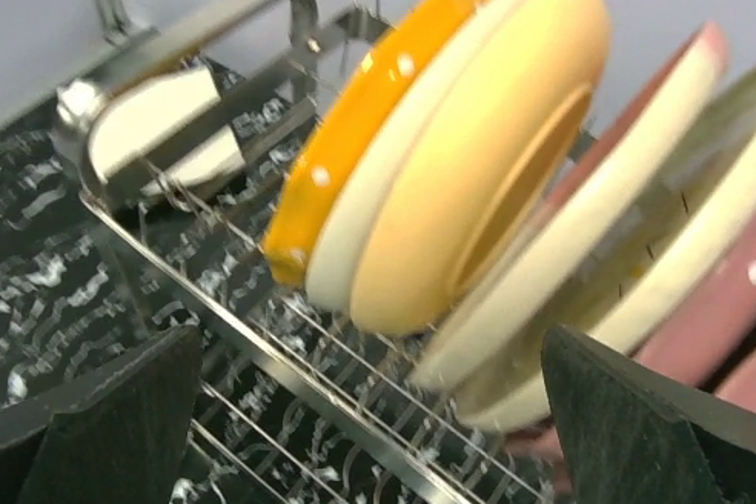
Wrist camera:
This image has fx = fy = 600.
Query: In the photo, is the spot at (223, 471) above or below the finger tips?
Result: below
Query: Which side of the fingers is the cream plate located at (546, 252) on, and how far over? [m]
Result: right 0.057 meters
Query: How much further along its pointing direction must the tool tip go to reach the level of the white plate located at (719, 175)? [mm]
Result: 64 millimeters
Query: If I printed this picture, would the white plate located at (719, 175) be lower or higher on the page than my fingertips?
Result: higher
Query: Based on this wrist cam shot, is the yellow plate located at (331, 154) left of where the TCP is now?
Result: yes
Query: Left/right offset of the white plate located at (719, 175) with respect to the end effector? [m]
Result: right 0.113 meters
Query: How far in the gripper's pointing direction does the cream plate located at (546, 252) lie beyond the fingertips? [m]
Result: 0.045 meters
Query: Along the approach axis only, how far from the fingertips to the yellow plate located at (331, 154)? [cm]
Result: 10.3 centimeters
